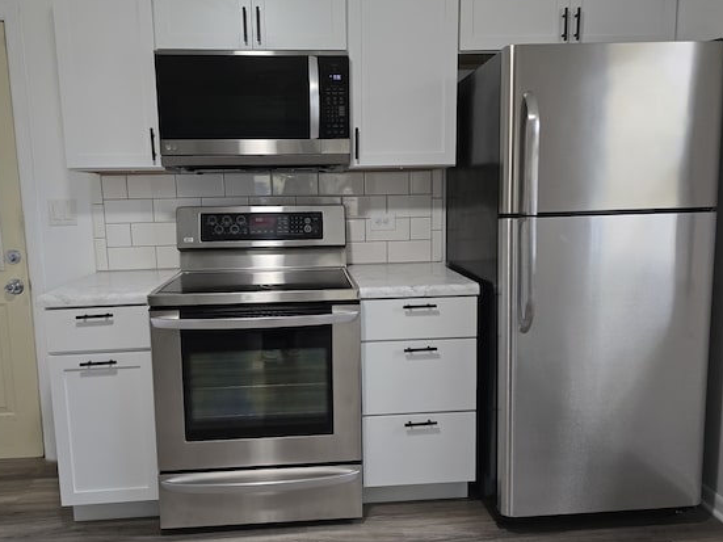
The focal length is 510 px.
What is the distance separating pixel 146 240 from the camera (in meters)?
2.39

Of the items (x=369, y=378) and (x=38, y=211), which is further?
(x=38, y=211)

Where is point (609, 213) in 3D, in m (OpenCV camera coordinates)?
(0.83, -0.20, 1.75)

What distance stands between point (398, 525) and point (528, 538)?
0.47 m

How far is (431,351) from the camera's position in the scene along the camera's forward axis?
1973 millimetres

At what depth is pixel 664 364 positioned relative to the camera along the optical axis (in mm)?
1867

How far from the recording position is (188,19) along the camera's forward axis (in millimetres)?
1972

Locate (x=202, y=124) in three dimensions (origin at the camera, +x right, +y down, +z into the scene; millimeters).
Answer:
(-626, -579, 1970)

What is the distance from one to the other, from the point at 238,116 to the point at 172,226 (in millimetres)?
708

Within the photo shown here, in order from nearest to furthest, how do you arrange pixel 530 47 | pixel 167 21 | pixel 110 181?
pixel 530 47, pixel 167 21, pixel 110 181

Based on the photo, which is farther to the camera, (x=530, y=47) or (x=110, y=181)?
(x=110, y=181)

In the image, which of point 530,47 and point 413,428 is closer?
point 530,47

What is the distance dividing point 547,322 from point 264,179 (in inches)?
55.4

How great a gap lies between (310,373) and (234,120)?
1029 millimetres

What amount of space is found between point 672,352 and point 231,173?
195 cm

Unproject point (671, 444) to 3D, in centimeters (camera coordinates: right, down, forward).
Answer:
(113, 63, 191)

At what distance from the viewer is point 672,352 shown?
187cm

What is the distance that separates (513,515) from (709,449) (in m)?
0.87

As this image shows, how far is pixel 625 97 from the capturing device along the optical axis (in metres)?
1.71

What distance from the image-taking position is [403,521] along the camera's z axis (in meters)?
2.00

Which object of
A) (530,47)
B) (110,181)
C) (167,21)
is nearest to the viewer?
(530,47)

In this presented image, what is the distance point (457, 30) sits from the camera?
2.11m

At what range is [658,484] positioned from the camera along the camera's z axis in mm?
1935
